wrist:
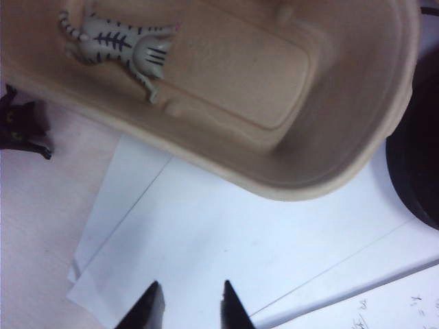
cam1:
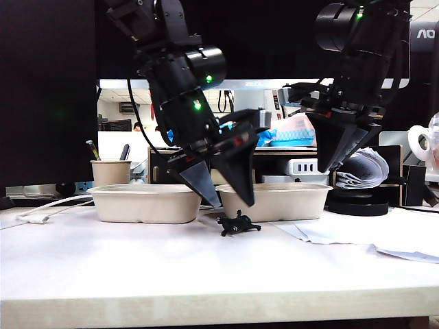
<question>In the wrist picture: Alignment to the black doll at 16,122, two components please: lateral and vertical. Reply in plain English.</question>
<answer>Move 10.5 centimetres left and 1.2 centimetres up.</answer>
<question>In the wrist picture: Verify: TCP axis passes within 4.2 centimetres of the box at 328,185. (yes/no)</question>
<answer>No</answer>
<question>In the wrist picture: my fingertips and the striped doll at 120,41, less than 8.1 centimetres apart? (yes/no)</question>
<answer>No</answer>
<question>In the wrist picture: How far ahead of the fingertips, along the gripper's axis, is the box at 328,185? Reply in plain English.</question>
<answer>It's 4.7 centimetres.</answer>
